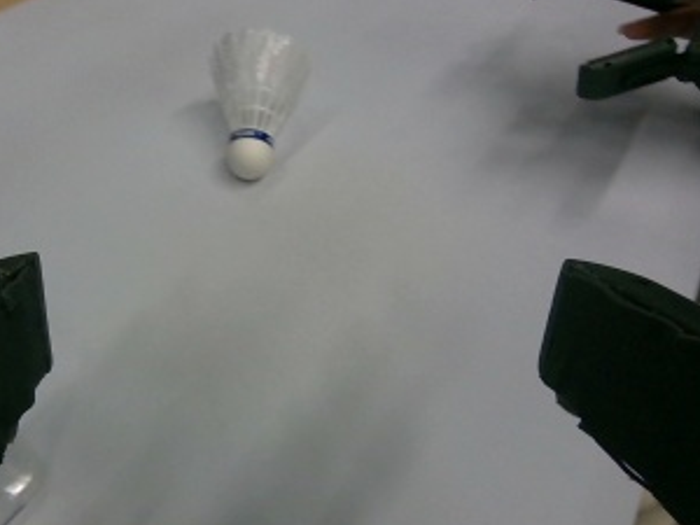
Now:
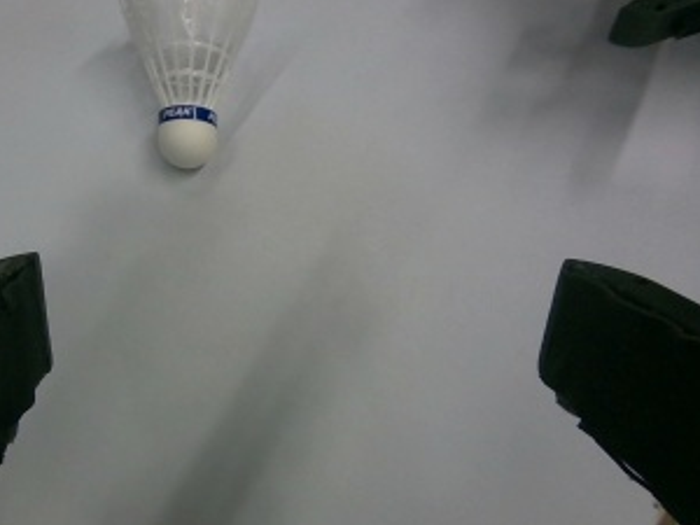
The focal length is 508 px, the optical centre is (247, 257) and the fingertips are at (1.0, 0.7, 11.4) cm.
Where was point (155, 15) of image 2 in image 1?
[235, 68]
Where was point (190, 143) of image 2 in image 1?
[251, 157]
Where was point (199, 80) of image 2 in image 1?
[263, 113]
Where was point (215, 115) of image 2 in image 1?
[273, 141]
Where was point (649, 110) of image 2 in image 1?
[629, 170]
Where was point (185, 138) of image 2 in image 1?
[248, 152]
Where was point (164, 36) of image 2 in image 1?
[240, 82]
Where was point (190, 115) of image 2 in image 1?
[254, 135]
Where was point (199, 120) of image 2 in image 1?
[261, 140]
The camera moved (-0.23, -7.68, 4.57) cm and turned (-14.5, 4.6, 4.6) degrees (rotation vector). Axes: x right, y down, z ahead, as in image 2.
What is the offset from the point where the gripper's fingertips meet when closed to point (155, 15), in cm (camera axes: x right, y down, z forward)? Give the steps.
Match in image 1: (235, 68)
Lens distortion: small
Corrected for the turn = (235, 68) rotated by (14.5, -4.6, -4.6) degrees = (166, -96)
Disparity in y = -96 − 15 = -111 px
Pixels from centre = -96 − 257 = -353 px
Depth = (focal length × move down − pixels from centre × move ahead) ÷ disparity = (508 × (-7.68) − (-353) × 4.57) ÷ (-111) = (-3901.44 − (-1613.21)) ÷ (-111) = -2288.23 ÷ (-111) = 20.6 cm
Right of the camera = (x − centre x) × depth ÷ focal length = (155 − 247) × 20.6 ÷ 508 = -3.7 cm
Down from the camera = (y − centre y) × depth ÷ focal length = (15 − 257) × 20.6 ÷ 508 = -9.8 cm
Offset = (right, down, depth) − fingertips = (-3.7, -9.8, 20.6) − (1.0, 0.7, 11.4) = (-4.7, -10.5, 9.2) cm
Between the fingers? no
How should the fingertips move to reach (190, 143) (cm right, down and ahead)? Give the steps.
Match in image 1: (251, 157)
Lens distortion: small
Corrected for the turn = (251, 157) rotated by (14.5, -4.6, -4.6) degrees = (194, 14)
Disparity in y = 14 − 143 = -129 px
Pixels from centre = 14 − 257 = -243 px
Depth = (focal length × move down − pixels from centre × move ahead) ÷ disparity = (508 × (-7.68) − (-243) × 4.57) ÷ (-129) = (-3901.44 − (-1110.51)) ÷ (-129) = -2790.93 ÷ (-129) = 21.6 cm
Right of the camera = (x − centre x) × depth ÷ focal length = (190 − 247) × 21.6 ÷ 508 = -2.4 cm
Down from the camera = (y − centre y) × depth ÷ focal length = (143 − 257) × 21.6 ÷ 508 = -4.8 cm
Offset = (right, down, depth) − fingertips = (-2.4, -4.8, 21.6) − (1.0, 0.7, 11.4) = (-3.4, -5.5, 10.2) cm
Between the fingers? no
